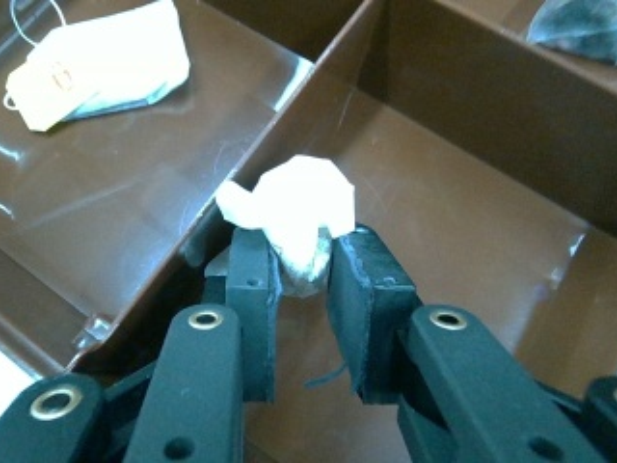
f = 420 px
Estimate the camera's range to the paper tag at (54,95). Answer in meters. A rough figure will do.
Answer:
Somewhere near 0.15 m.
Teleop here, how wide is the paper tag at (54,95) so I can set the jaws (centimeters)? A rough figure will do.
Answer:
Looks like 2 cm.
